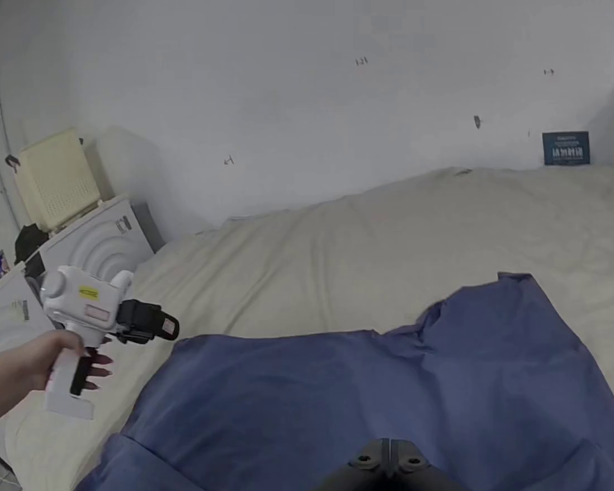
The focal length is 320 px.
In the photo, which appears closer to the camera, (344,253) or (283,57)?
(344,253)

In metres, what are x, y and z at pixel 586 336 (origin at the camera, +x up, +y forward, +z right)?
(-0.091, 0.245, 0.306)

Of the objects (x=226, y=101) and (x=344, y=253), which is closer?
(x=344, y=253)

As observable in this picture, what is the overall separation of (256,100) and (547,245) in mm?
1113

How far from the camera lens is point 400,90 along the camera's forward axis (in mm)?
972

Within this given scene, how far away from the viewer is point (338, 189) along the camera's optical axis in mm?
1211

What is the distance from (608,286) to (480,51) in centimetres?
88.1

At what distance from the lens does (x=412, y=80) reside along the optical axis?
37.10 inches

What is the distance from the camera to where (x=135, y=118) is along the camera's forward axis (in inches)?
56.17

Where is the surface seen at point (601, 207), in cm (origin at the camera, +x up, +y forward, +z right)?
(11.2, 45.8, 59.0)

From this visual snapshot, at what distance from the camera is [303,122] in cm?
114.8

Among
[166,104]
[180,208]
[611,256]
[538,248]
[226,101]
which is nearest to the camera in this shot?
[611,256]

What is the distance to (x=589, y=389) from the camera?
17.8cm

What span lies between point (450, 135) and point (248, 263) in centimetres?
76.4

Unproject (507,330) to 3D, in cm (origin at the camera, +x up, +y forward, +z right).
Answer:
(-8.8, 28.6, 21.5)

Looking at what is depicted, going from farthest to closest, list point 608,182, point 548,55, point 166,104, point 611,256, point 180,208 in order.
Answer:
point 180,208 → point 166,104 → point 548,55 → point 608,182 → point 611,256

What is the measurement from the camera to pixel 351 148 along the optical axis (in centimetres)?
112.1

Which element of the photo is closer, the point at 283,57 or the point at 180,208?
the point at 283,57

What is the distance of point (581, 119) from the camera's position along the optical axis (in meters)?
0.742

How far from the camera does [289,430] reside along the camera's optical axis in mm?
280

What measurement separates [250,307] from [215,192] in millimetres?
980

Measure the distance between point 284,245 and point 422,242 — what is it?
37.0 centimetres

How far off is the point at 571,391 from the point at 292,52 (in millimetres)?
1231
